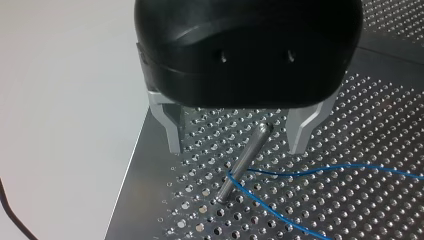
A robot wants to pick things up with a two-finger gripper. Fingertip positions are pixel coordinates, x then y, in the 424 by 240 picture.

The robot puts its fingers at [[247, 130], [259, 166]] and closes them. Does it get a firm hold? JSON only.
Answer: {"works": true}

